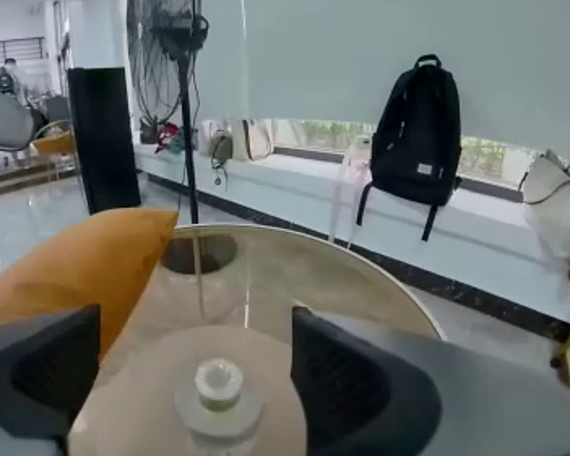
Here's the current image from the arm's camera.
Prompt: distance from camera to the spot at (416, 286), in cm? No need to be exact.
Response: I'd say 103 cm.

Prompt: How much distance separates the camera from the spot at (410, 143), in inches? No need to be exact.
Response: The depth is 34 in.

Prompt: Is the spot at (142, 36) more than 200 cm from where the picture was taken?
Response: no

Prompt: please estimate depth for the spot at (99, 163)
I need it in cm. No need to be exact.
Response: 118 cm from the camera.

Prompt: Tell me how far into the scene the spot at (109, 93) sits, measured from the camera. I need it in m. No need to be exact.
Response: The camera is 1.06 m from the spot at (109, 93).

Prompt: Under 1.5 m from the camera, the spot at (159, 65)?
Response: yes

